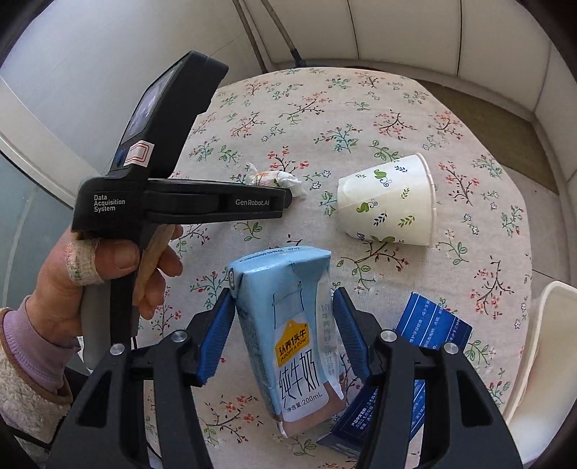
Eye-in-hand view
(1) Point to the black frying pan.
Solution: This photo doesn't show any black frying pan.
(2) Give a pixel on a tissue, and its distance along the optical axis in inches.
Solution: (278, 179), 8.1 inches
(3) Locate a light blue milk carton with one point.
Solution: (289, 325)
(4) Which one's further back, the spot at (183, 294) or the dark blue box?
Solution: The spot at (183, 294)
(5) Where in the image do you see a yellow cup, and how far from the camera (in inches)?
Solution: I can't tell, because I don't see any yellow cup.
